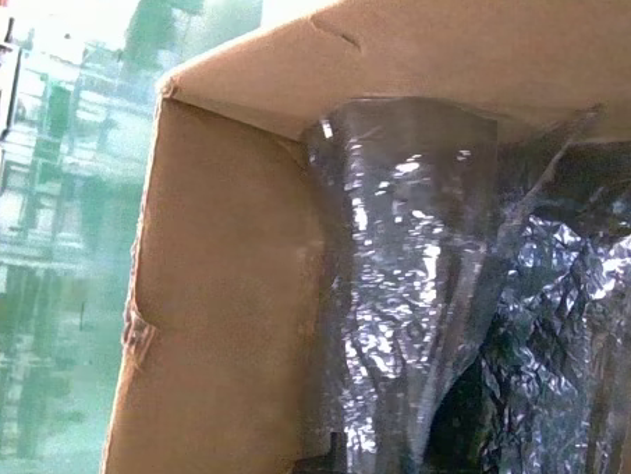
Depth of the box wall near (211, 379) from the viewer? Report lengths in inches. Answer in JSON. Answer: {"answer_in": 10.4}
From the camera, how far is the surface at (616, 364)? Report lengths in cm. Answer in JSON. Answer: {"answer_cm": 21.5}
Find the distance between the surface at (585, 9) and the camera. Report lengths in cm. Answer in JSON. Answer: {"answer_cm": 13.3}
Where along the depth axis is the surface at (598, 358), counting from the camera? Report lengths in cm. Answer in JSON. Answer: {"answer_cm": 21.7}
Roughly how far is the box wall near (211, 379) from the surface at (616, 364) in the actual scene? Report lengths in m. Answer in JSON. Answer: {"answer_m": 0.182}
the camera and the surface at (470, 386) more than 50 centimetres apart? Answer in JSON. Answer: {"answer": false}
